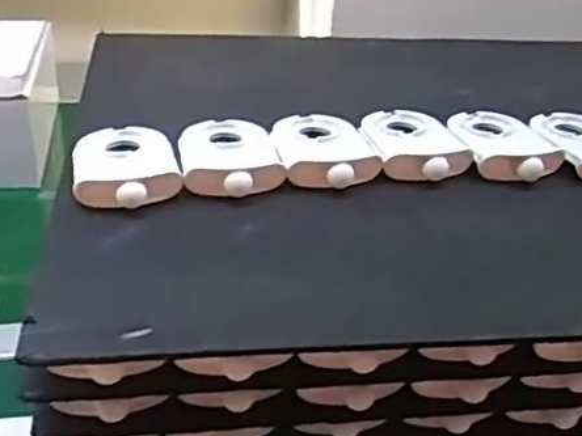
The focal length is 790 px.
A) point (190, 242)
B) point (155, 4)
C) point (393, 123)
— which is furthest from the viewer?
point (155, 4)

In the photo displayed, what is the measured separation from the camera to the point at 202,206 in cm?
45.5

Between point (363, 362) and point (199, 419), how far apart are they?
0.088 m

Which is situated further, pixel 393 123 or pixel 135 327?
pixel 393 123

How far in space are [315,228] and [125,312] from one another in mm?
123

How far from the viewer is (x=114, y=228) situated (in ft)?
1.402

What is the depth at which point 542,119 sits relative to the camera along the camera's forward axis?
1.790 ft

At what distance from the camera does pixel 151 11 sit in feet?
6.258

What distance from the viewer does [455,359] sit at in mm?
394

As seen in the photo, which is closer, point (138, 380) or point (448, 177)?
point (138, 380)

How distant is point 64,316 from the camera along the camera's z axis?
0.375 meters

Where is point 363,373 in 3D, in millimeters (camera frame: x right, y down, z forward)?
(35, 74, 380)

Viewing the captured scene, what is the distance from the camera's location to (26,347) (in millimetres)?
358

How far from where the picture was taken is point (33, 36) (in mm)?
909

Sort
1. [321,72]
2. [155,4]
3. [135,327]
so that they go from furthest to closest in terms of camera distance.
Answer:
[155,4] > [321,72] > [135,327]

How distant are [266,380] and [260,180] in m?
0.136

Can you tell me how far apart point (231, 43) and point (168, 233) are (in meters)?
0.286

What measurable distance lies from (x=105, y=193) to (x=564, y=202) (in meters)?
0.268

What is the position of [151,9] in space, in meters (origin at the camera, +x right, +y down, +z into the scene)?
(-0.338, -0.505, 1.907)

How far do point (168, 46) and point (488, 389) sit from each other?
414mm

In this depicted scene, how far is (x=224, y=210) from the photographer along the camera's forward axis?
17.87 inches

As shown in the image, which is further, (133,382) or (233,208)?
(233,208)

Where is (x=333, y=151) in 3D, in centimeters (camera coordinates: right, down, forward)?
(2.6, -4.1, 48.6)
